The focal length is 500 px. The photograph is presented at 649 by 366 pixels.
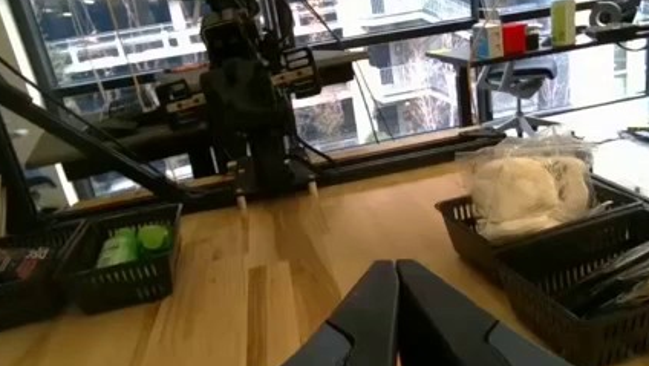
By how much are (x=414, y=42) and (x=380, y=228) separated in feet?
10.505

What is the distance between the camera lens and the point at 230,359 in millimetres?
403

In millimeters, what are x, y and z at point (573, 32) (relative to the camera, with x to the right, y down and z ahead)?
(1232, -743, 2385)

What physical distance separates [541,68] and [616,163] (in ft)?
3.015

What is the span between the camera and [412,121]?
3681 mm

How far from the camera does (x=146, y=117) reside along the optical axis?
1.176 m

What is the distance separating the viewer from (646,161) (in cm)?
285.0

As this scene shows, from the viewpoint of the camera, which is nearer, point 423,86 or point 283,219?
point 283,219

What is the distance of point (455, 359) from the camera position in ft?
0.203

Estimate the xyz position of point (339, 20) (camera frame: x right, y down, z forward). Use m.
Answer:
(0.107, -1.136, 3.495)

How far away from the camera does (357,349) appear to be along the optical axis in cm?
6.4

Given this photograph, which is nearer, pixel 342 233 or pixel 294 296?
pixel 294 296

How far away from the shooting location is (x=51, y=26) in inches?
137.46

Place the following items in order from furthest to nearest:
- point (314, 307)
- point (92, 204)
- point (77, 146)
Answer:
point (92, 204)
point (77, 146)
point (314, 307)

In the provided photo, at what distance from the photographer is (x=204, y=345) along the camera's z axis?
16.85 inches

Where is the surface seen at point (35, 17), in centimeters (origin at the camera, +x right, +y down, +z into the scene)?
(-194.4, -111.5, 346.5)

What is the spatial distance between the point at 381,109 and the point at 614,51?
1830 mm

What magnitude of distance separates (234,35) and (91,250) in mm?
299

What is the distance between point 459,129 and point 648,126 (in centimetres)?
316.3

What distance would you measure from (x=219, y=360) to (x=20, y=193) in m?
0.473

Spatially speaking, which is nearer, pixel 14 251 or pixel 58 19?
pixel 14 251

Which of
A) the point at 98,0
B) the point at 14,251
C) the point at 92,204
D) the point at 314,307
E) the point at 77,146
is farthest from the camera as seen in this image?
the point at 98,0

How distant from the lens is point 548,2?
354.0cm
